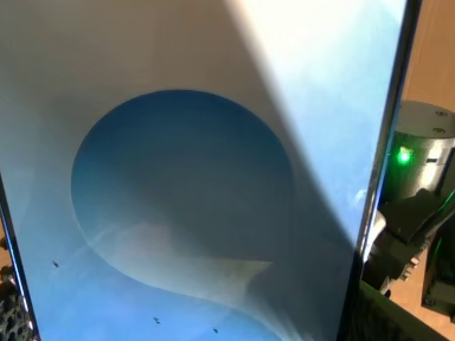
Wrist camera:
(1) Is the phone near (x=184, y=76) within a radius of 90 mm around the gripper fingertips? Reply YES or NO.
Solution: YES
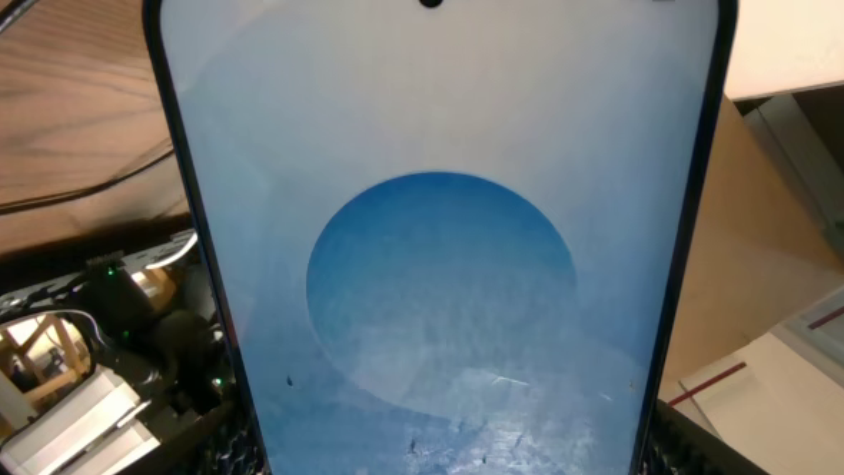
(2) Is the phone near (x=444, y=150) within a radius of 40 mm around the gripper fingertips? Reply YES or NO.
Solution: NO
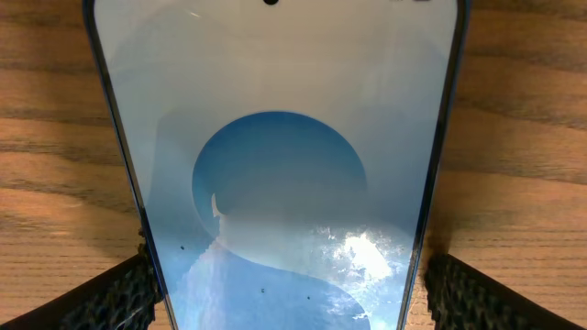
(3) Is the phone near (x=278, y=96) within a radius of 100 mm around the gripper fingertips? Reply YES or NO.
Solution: YES
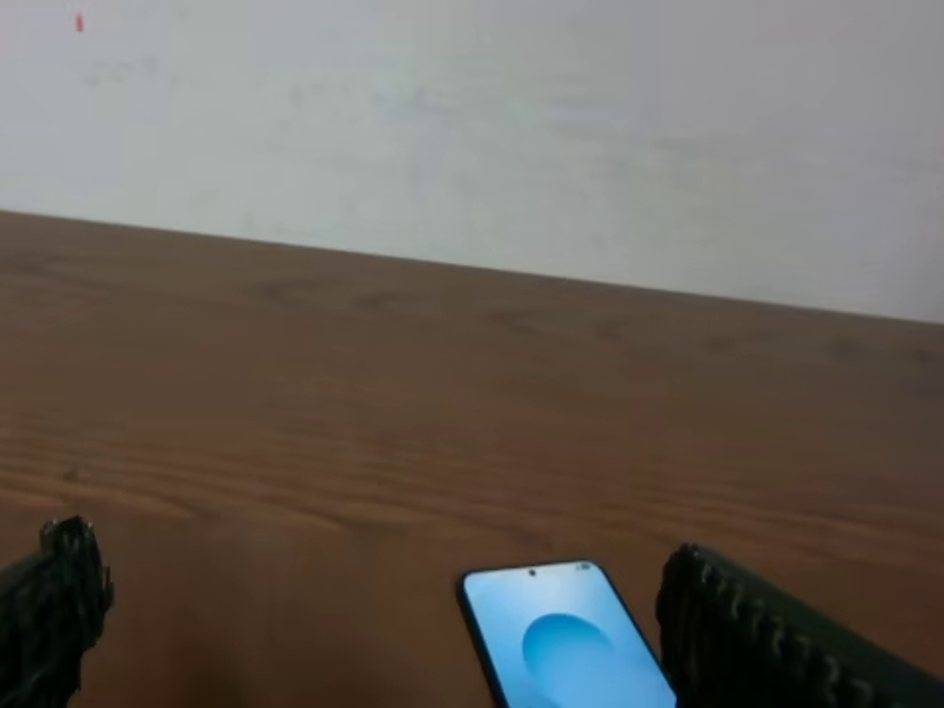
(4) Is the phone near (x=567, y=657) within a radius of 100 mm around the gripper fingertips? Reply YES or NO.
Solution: NO
